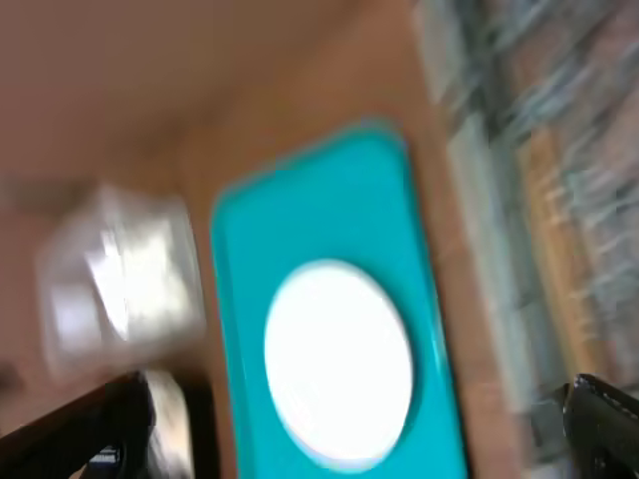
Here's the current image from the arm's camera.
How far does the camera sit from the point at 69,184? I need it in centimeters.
roughly 85.2 cm
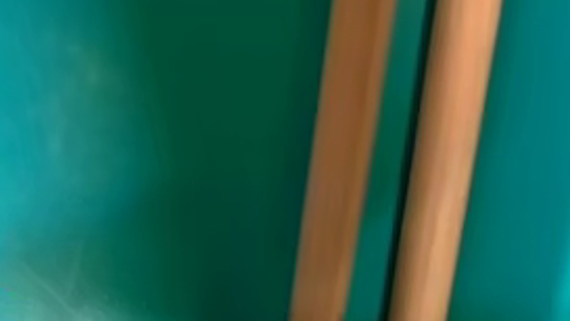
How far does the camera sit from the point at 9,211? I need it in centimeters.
roughly 8.9 cm
